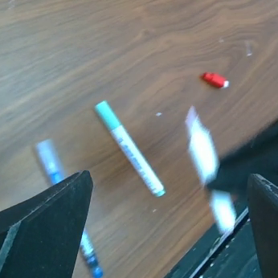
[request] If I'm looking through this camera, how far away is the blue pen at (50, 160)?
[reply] It's about 283 mm away.
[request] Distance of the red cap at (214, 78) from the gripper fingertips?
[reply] Roughly 294 mm.
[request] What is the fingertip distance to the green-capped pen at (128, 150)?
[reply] I'd put it at 194 mm.
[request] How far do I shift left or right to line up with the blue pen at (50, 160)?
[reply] I'd say 114 mm to the left.
